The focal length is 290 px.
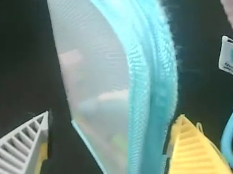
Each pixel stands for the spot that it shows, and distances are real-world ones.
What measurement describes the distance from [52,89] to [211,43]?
235 mm

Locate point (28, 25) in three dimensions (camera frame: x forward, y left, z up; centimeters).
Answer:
(46.1, 14.5, 10.3)

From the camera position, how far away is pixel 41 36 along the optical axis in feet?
1.447

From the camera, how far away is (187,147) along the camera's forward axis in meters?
0.104

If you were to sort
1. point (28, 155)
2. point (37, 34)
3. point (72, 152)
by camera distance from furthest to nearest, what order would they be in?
point (37, 34) → point (72, 152) → point (28, 155)

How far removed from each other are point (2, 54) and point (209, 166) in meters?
0.381

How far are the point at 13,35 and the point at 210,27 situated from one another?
1.006 feet

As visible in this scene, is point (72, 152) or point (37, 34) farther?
point (37, 34)

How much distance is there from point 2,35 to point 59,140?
0.732 ft

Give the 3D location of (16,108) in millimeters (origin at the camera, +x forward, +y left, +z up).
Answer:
(350, 124, -27)

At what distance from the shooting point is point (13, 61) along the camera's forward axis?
40.3 centimetres

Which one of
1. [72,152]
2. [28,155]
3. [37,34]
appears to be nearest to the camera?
[28,155]

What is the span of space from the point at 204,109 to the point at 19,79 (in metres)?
0.238

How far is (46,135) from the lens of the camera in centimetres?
11.9

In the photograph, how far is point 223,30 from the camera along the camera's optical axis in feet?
1.482

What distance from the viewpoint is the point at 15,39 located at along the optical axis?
17.16 inches

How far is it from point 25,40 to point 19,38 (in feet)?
0.038

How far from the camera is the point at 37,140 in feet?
0.359

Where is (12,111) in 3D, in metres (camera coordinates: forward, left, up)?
(0.346, 0.128, -0.031)

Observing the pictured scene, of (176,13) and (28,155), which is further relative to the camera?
(176,13)

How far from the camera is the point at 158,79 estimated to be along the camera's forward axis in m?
0.130

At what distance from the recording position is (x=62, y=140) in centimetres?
32.1
